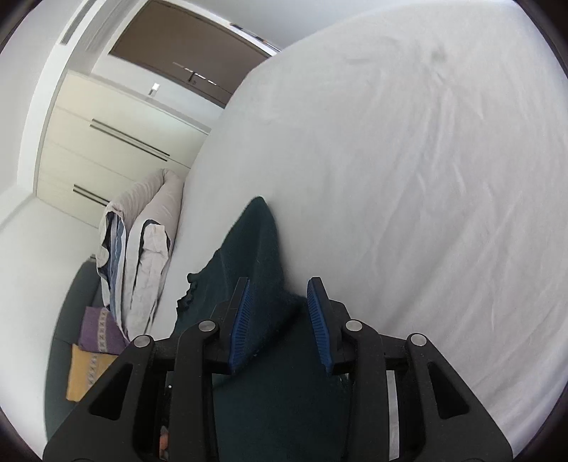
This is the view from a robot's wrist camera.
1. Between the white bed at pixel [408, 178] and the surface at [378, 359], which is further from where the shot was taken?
My answer is the white bed at pixel [408, 178].
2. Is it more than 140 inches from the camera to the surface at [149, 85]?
No
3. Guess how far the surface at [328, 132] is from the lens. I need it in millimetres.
The camera is 244 millimetres from the surface at [328, 132].
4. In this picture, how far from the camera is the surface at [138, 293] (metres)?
Roughly 0.782 metres.
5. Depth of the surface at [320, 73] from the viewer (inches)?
Somewhere near 12.8 inches.
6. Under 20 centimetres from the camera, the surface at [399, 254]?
Yes
